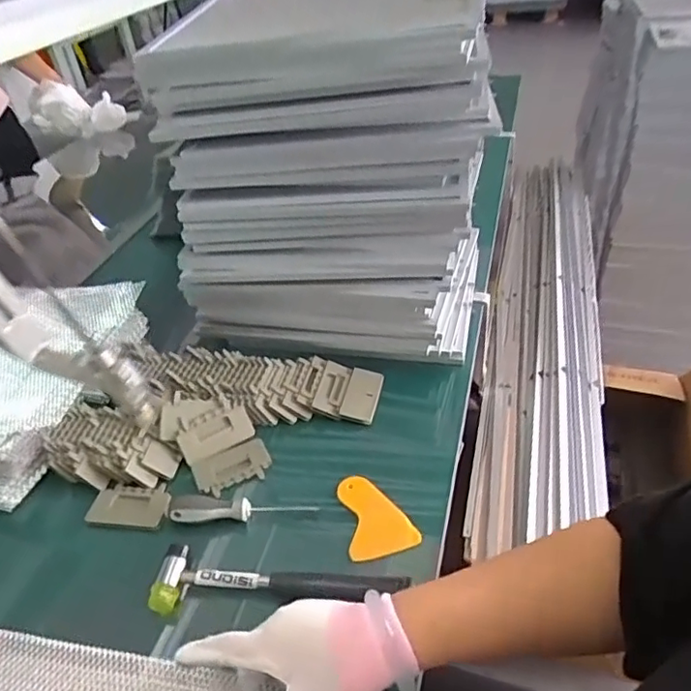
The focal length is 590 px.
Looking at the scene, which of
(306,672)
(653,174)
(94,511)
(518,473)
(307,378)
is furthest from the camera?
(653,174)

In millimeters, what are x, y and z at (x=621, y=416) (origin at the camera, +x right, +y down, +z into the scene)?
(545, 140, 1156)

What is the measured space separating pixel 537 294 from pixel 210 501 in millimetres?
757

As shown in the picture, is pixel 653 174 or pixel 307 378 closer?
pixel 307 378

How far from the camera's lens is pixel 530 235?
124.2 centimetres

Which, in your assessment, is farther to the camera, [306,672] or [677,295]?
[677,295]

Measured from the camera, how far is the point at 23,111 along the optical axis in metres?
1.62

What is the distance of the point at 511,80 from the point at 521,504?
1.21 metres

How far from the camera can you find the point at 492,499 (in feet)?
3.03

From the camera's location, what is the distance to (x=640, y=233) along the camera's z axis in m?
1.35

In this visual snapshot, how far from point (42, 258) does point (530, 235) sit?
1.30 meters

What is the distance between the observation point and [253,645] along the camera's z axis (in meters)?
0.42

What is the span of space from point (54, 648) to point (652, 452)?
1.10 metres

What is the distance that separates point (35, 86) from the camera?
1604mm

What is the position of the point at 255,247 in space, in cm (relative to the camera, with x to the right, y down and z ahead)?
(-10.7, -11.8, 70.4)

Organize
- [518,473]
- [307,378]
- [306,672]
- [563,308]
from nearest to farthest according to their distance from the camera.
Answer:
[306,672] → [307,378] → [518,473] → [563,308]

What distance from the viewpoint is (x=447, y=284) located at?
2.226ft

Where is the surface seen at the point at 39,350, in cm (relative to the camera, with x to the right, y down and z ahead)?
(-16.1, 0.3, 30.8)

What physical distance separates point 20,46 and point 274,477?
1.24 m

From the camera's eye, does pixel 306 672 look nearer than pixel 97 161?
Yes

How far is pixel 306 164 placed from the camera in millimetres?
639

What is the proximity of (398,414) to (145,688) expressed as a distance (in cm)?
46.1

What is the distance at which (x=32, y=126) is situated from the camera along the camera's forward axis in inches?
65.94
